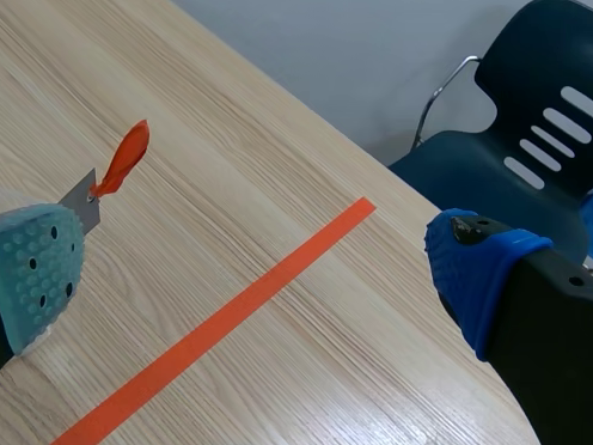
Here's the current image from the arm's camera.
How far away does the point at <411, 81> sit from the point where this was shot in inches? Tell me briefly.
About 45.7 in.

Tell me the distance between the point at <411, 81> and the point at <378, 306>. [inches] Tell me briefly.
Roughly 34.6 in.

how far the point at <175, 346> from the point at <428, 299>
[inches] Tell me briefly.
I'd say 9.3 in.

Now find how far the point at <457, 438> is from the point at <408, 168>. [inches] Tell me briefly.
The distance is about 30.4 in.

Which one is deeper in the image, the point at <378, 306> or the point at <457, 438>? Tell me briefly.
The point at <378, 306>, it's more distant.

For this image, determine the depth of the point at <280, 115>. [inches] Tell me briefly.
Its depth is about 21.8 in.

